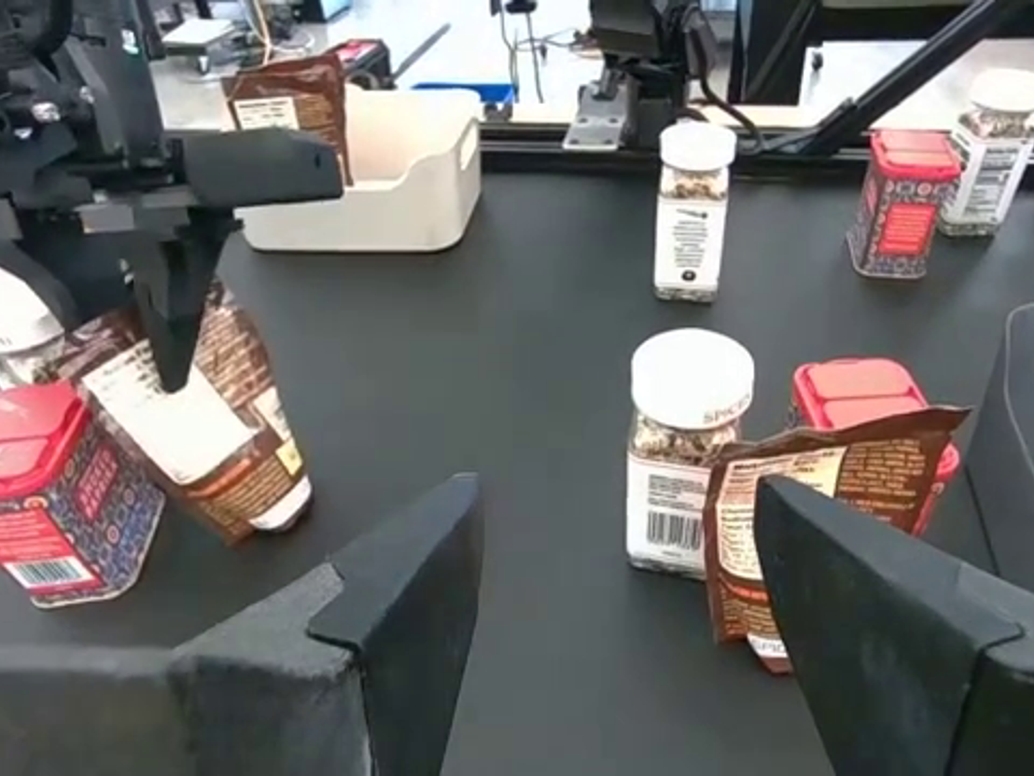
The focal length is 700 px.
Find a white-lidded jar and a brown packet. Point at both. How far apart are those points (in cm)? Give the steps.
White-lidded jar: at (699, 143), depth ≈ 42.3 cm
Brown packet: at (210, 438), depth ≈ 30.1 cm
Difference in the image plane ≈ 29.3 cm
Depth difference = 42.3 - 30.1 = 12.2 cm
Total distance = √(difference in the image plane² + depth difference²) = √(29.3² + 12.2²) = 31.7 cm
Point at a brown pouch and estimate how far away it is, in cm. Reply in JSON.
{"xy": [285, 93], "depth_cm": 50.9}
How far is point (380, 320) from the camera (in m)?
0.481
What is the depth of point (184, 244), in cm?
26.7
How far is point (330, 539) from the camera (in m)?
0.341
